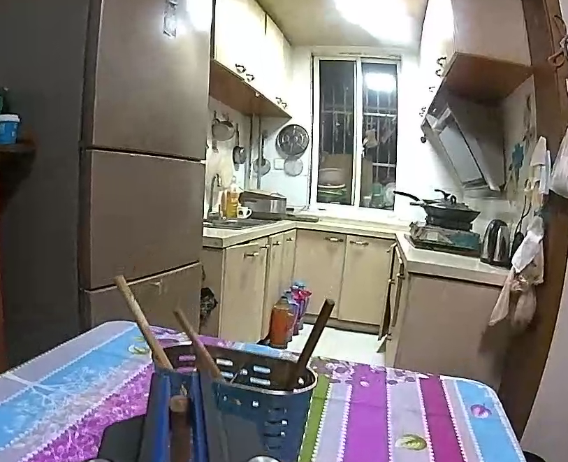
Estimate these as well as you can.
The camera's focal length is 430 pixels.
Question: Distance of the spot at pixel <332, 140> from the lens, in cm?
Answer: About 373.3 centimetres

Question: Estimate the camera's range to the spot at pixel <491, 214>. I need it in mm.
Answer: About 2185 millimetres

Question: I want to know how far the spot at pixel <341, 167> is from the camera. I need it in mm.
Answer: About 3746 millimetres

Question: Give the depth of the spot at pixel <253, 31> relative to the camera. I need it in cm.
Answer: About 262.4 centimetres

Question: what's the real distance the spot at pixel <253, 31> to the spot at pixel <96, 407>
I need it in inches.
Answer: About 103.8 inches

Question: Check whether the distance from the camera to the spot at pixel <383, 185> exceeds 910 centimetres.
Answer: No

